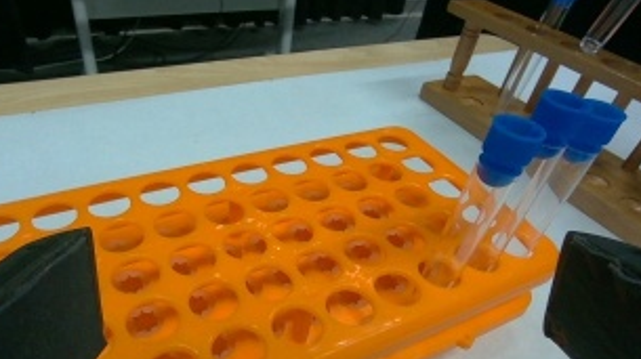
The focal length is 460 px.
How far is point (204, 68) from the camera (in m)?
0.472
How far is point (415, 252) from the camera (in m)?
0.196
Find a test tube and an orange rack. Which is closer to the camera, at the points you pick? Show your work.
Test tube: pixel (515, 135), depth ≈ 13.7 cm
Orange rack: pixel (274, 307), depth ≈ 16.6 cm
Compare the depths: 13.7 < 16.6
Closer to the camera: test tube
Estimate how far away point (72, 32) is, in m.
1.903
